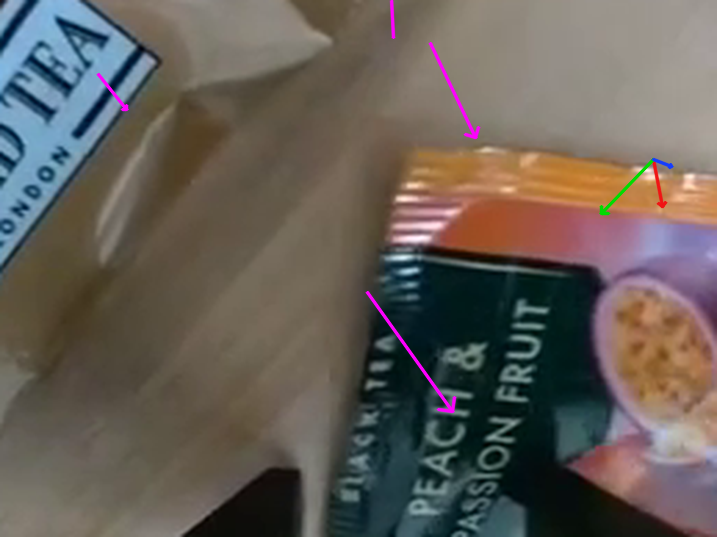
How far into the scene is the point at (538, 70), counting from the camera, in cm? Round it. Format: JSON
{"result_cm": 9}
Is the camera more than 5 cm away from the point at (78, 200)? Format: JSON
{"result": true}
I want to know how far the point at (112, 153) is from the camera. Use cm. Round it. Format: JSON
{"result_cm": 8}
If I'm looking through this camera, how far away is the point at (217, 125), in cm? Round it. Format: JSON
{"result_cm": 9}
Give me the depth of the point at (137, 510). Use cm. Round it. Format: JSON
{"result_cm": 10}
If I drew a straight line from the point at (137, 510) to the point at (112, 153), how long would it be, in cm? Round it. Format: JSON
{"result_cm": 4}
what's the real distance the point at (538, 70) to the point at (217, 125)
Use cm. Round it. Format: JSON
{"result_cm": 3}
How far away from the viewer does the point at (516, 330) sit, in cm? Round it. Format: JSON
{"result_cm": 10}
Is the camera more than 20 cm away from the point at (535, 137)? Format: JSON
{"result": false}
